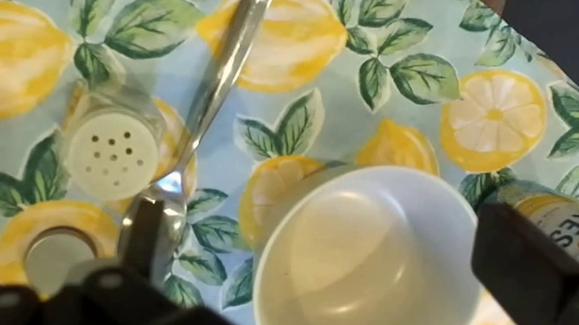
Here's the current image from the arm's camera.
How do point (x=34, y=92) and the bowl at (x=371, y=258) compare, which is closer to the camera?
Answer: Looks like point (x=34, y=92).
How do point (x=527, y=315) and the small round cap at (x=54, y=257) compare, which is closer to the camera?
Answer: Looks like point (x=527, y=315).
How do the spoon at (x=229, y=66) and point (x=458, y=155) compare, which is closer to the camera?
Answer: Looks like the spoon at (x=229, y=66).
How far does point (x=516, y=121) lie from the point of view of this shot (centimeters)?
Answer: Maybe 42 cm.
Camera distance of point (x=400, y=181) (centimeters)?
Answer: Depth: 35 cm.
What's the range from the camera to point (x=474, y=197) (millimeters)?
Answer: Somewhere near 429 mm.
